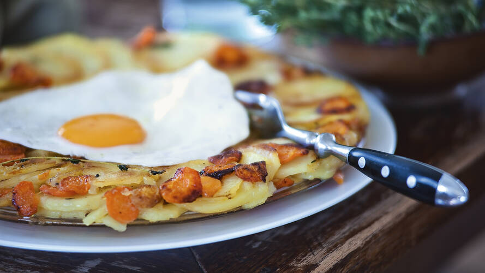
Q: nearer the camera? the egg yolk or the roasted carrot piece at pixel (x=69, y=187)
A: I'd say the roasted carrot piece.
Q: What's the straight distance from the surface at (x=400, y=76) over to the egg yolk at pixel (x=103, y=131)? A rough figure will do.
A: It's about 239 millimeters.
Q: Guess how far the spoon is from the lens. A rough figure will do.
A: I'd estimate 353 millimeters.
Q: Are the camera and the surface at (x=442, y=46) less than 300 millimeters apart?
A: no
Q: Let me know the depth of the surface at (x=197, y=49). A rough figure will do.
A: That's 553 millimeters.
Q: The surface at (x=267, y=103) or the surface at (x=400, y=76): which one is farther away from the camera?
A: Farther: the surface at (x=400, y=76)
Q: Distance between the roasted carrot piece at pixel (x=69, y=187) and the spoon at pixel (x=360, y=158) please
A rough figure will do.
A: I'd say 156 millimeters.
